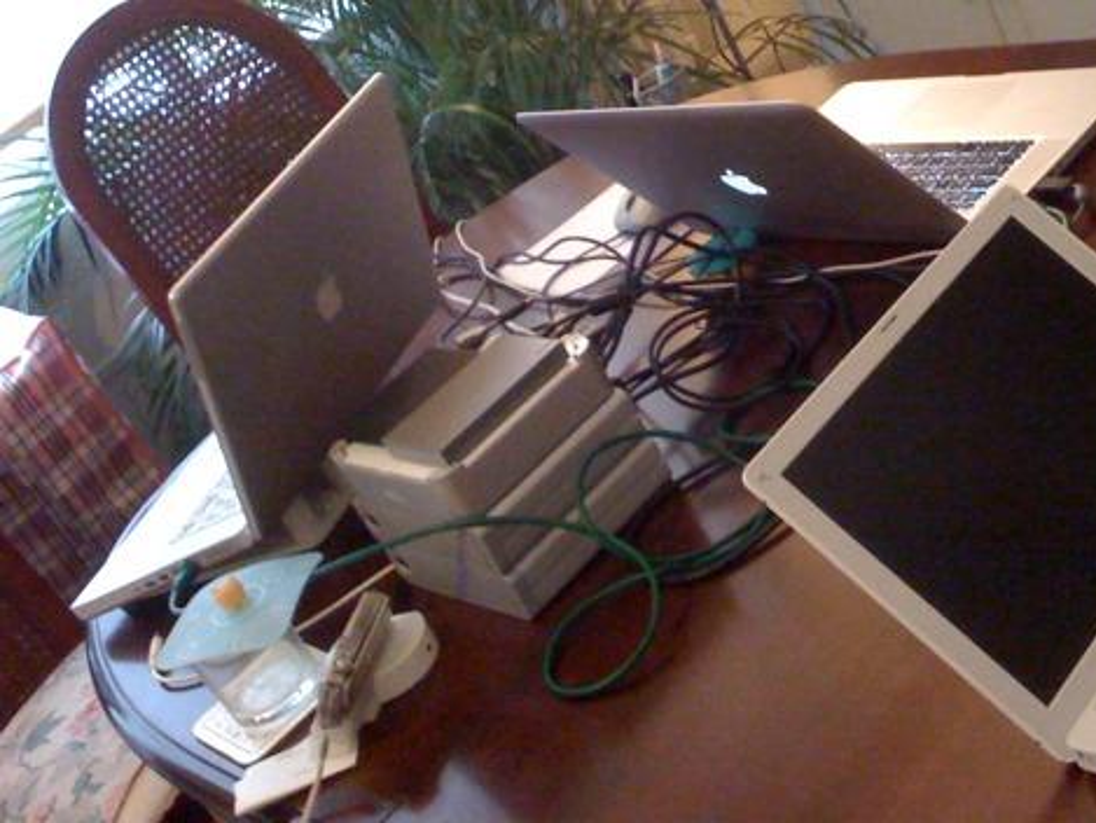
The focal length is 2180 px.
The photo places the black laptop screen at column 1020, row 457 at a depth of 104.1 centimeters.
